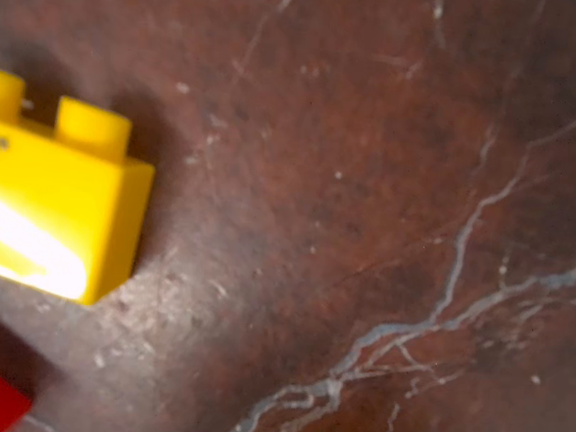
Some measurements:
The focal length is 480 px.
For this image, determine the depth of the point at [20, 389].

3.4 in.

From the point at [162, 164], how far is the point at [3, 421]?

1.9 in.

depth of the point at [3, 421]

3.1 in.

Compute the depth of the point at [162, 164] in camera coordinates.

3.2 in.

